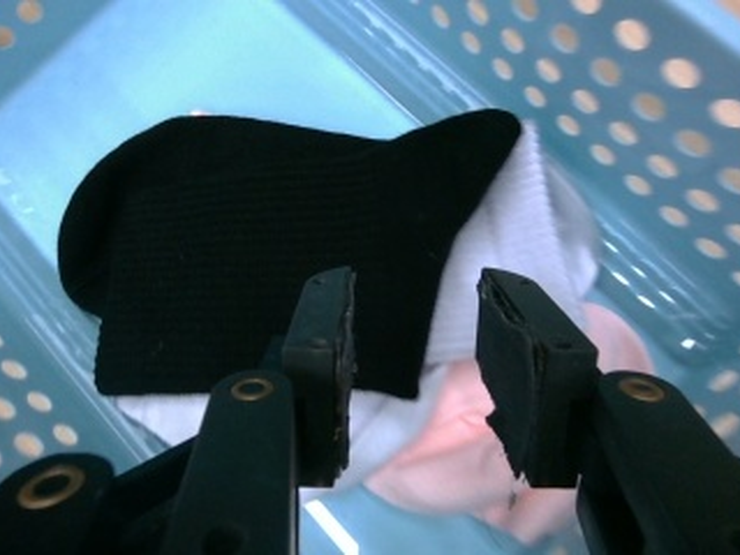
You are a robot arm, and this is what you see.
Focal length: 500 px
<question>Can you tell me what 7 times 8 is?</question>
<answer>7 times 8 is 56.</answer>
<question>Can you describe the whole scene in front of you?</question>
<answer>I'm looking down into a light blue plastic basket with round holes in its sides. A folded black ribbed sock lies on top of some white and pink fabric items. The two dark jaws of my gripper reach in from the bottom of the view.</answer>
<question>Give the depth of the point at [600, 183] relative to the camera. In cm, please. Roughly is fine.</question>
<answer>Approximately 18 centimeters.</answer>
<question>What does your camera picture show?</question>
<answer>It shows a black sock resting on white and pink fabric items in a blue plastic basket, with my gripper's jaws in the foreground.</answer>
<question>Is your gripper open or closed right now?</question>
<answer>My gripper is open, with a clear gap between its jaws.</answer>
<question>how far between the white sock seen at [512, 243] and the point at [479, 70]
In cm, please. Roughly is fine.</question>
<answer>Approximately 7 centimeters.</answer>
